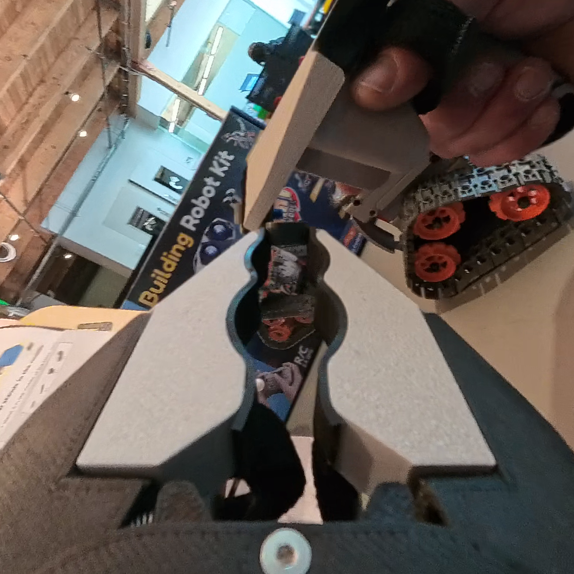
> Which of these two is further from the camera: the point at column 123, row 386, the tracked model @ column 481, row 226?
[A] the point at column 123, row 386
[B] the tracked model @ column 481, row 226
[B]
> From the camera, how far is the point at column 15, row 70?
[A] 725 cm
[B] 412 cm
[B]
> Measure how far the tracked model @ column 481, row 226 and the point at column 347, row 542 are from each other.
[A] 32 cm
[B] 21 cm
[A]
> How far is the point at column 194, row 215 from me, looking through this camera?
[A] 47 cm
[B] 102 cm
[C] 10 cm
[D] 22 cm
[A]
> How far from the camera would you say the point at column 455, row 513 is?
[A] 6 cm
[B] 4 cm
[A]
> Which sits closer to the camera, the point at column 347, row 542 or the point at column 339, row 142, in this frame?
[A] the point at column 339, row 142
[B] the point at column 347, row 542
[B]
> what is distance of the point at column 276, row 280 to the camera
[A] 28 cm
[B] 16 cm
[B]
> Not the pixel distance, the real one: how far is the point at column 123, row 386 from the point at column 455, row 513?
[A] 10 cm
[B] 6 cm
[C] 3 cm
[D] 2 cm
[B]
